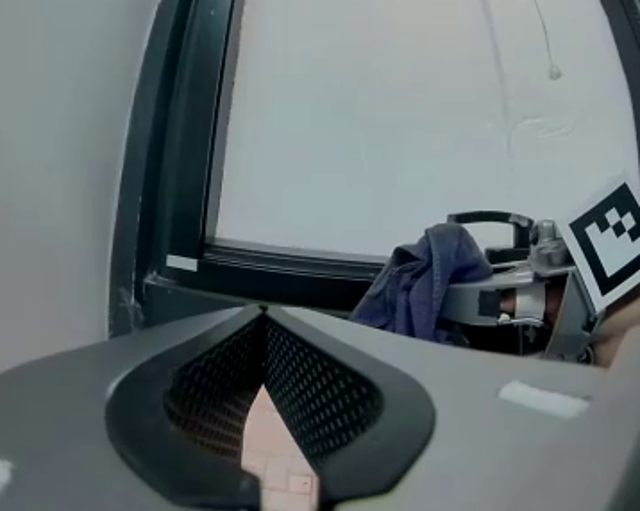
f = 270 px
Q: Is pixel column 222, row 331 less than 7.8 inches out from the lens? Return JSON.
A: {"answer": true}
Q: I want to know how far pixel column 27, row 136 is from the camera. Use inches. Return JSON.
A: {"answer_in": 4.5}
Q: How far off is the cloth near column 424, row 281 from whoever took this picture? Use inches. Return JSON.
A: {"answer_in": 7.8}
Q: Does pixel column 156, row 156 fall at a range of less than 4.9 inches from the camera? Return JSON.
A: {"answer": false}
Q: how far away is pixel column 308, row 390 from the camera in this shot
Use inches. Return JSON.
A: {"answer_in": 3.5}
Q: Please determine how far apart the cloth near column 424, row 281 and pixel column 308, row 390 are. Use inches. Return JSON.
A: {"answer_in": 5.3}
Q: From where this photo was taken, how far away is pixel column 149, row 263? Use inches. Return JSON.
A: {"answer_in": 9.8}
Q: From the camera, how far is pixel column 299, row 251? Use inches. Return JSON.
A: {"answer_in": 12.7}
